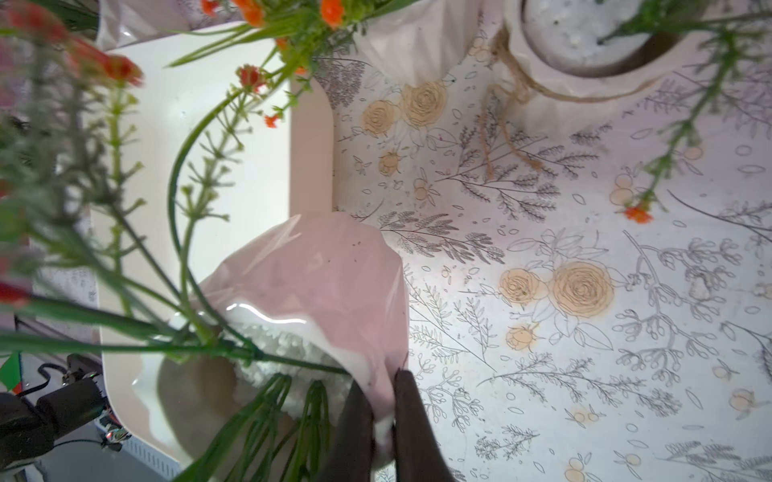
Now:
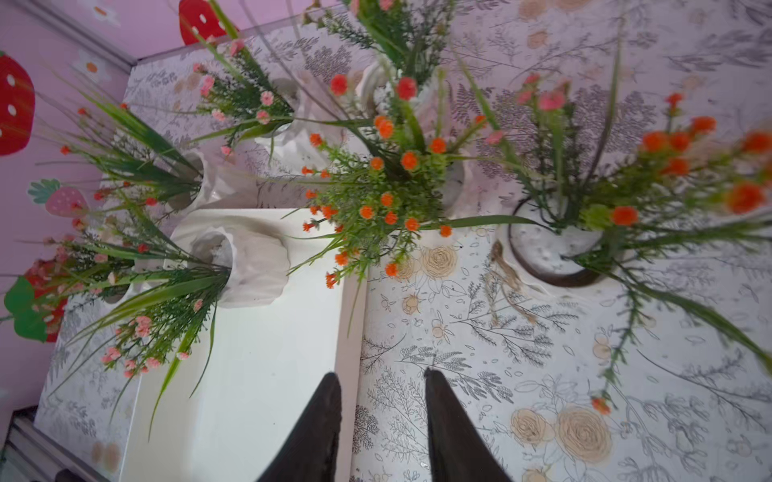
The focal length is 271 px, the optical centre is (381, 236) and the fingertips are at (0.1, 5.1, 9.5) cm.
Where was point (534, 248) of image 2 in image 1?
[557, 34]
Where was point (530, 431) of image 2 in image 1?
[520, 291]
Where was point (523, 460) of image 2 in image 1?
[509, 320]
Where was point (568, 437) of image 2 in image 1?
[563, 294]
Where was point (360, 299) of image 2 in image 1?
[326, 158]
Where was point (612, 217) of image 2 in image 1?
out of view
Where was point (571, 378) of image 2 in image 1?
[576, 231]
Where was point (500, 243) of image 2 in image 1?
[507, 27]
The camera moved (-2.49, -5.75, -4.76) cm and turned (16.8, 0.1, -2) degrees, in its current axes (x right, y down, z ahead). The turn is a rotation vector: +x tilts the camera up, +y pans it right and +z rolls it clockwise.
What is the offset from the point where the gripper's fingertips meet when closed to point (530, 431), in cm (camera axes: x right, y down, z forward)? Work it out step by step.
Match in image 1: (520, 291)
Lens distortion: small, but non-square pixels can throw off triangulation
Depth by eye ~ 24.0 cm
Right of the camera ~ 13.2 cm
Down from the camera ~ 16.2 cm
Offset = (right, down, depth) - fingertips = (13.2, 16.2, 24.0) - (0.1, 5.1, 9.5) = (13.1, 11.1, 14.5) cm
Is that point where the fingertips would close? no
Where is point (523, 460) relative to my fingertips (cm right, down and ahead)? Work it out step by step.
Match in image 1: (509, 320)
Lens distortion: small, but non-square pixels can throw off triangulation
Depth by eye ~ 23.9 cm
Right of the camera ~ 12.6 cm
Down from the camera ~ 18.5 cm
Offset = (right, down, depth) - fingertips = (12.6, 18.5, 23.9) - (0.1, 5.1, 9.5) = (12.5, 13.4, 14.4) cm
Is that point where the fingertips would close? no
